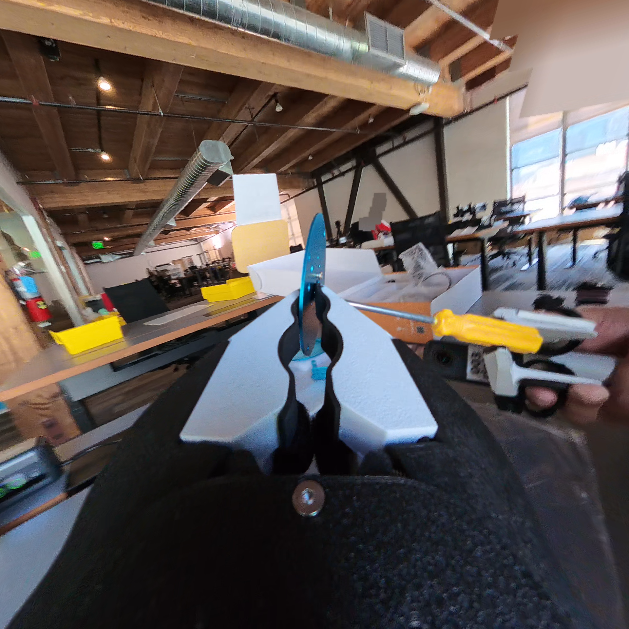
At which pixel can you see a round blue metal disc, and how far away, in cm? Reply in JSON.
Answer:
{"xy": [314, 258], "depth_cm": 13.4}

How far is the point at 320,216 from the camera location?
14.5cm

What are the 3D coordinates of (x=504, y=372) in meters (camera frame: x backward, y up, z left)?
(-0.178, -0.039, -0.128)

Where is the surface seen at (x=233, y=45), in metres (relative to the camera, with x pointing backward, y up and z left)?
(-2.421, 2.472, 0.741)

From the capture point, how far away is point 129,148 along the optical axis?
196.04 inches

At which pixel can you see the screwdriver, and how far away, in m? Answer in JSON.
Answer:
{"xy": [483, 332], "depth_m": 0.161}

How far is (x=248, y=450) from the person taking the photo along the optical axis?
2.51 inches

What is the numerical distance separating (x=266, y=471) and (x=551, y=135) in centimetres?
682.6

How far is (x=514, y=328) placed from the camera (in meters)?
0.163

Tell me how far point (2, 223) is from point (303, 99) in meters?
4.658

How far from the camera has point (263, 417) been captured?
0.068 m

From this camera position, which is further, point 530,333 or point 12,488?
point 12,488

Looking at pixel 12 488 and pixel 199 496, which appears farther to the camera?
pixel 12 488

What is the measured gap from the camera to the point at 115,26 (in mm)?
1917

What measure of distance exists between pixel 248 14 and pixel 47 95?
2.537 metres

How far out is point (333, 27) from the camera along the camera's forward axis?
2568mm

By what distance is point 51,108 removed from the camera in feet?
10.266

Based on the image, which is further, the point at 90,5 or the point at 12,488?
the point at 90,5

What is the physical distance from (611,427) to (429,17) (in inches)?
183.32
